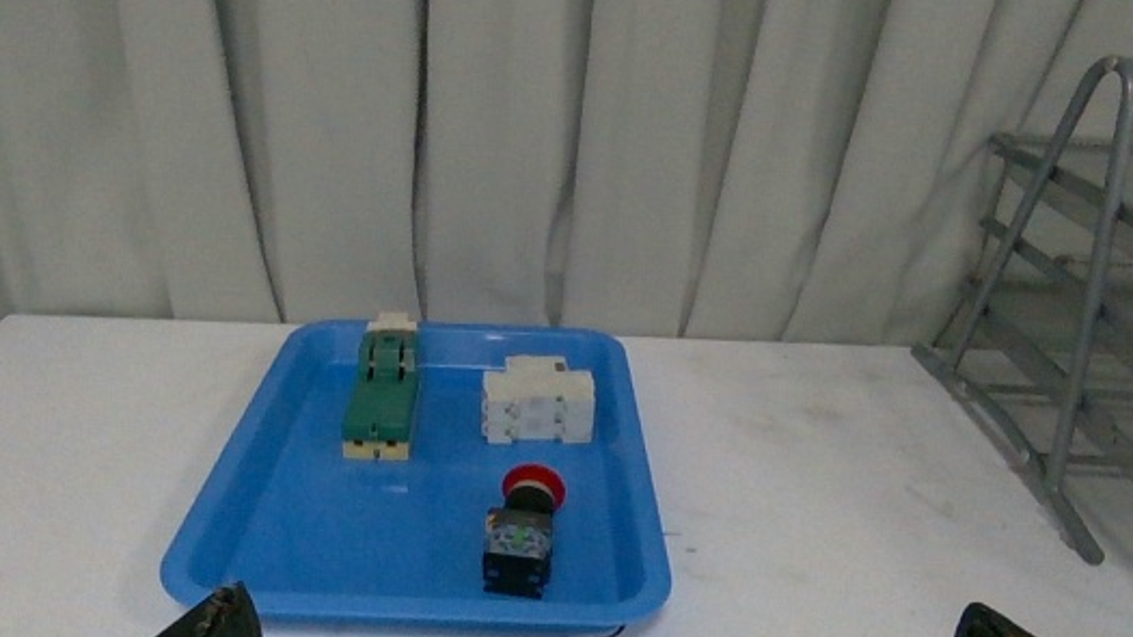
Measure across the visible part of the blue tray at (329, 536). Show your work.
Real size ≈ 26.2 cm
Edges: (214, 466), (649, 483)
Apparent size = √((649 − 214)² + (483 − 466)²) = 435 px
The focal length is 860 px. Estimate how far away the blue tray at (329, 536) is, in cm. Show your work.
Distance from the camera = focal length × real size / apparent size = 860 × 26.2 / 435 = 51.8 cm
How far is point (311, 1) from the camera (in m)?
0.593
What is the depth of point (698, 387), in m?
0.685
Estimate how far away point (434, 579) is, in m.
0.484
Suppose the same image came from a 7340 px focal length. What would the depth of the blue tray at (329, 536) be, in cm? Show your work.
Distance from the camera = focal length × real size / apparent size = 7340 × 26.2 / 435 = 442.1 cm
